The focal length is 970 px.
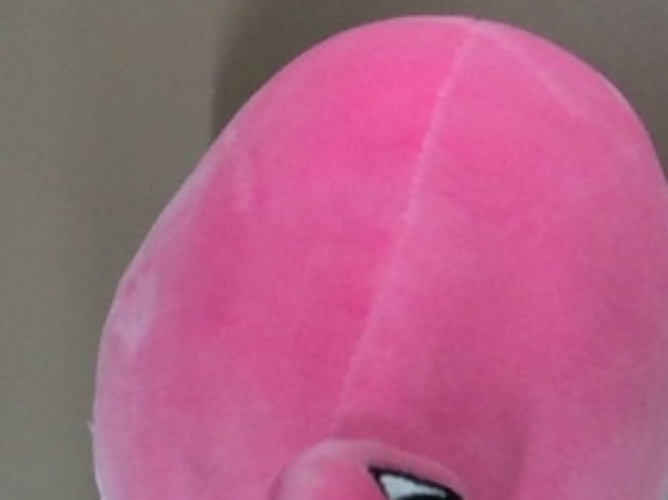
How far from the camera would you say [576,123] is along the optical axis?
0.630ft

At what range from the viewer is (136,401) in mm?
188

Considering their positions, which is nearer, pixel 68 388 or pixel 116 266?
pixel 116 266

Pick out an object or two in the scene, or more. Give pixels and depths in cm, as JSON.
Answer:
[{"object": "pink toy", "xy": [411, 293], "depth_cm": 16.6}]

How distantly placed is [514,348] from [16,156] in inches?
8.74

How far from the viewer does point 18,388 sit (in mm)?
378

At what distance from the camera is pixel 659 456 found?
0.21 m

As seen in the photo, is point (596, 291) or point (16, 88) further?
point (16, 88)

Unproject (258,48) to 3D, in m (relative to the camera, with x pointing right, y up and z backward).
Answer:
(-0.021, 0.058, -0.291)

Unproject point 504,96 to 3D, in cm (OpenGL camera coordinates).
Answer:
(3.3, 3.0, -18.7)

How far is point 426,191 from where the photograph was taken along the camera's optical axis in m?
0.17

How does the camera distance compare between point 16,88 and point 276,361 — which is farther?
point 16,88

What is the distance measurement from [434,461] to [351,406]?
17mm

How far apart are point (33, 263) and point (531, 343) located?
0.746ft

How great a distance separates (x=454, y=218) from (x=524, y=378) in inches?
1.25

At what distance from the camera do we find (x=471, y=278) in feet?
0.56

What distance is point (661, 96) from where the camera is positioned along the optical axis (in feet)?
0.81

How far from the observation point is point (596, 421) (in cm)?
18.6
